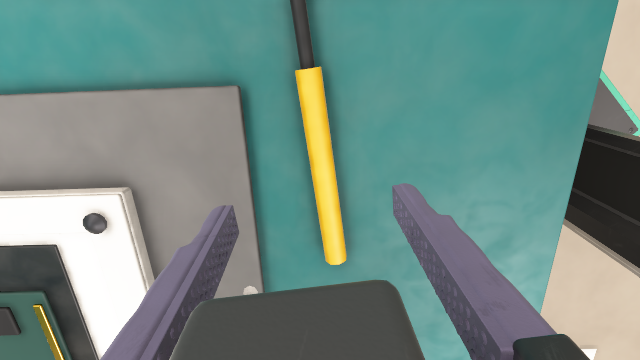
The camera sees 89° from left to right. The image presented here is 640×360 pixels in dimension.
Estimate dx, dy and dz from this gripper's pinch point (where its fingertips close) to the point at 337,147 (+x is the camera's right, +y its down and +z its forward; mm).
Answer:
(16, -40, 76)

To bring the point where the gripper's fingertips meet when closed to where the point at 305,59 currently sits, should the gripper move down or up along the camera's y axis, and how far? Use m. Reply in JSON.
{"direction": "up", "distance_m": 0.093}

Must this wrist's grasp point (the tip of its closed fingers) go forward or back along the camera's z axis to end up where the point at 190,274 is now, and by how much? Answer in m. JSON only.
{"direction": "back", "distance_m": 0.056}

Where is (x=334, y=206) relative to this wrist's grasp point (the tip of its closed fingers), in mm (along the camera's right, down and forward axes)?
(14, 5, 76)

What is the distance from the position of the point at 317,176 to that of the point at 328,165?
0.01 m

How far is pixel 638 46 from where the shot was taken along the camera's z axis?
90.4cm

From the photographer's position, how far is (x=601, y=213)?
521 millimetres

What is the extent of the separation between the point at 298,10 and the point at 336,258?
0.18m

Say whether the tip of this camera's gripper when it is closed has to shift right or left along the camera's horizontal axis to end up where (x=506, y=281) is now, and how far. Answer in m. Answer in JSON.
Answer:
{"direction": "right", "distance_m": 0.055}

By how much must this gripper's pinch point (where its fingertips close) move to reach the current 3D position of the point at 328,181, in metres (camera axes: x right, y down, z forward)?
(0.009, -0.014, 0.068)

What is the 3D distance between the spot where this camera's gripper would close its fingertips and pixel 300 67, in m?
0.10

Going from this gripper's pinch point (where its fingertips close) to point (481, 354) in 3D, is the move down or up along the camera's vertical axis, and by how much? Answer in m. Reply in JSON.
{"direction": "down", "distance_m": 0.028}

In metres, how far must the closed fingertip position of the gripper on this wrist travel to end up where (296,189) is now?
0.09

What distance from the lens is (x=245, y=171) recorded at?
0.24m

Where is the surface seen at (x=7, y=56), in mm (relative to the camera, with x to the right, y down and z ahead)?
(-216, -86, 225)

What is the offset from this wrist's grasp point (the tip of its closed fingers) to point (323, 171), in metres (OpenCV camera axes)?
(0.005, -0.021, 0.065)

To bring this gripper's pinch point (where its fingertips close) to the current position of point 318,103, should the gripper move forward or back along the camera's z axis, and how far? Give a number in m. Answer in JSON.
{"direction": "forward", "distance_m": 0.049}

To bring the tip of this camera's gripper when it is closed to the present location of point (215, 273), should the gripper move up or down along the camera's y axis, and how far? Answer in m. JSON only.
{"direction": "down", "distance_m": 0.022}

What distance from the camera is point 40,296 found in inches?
10.16
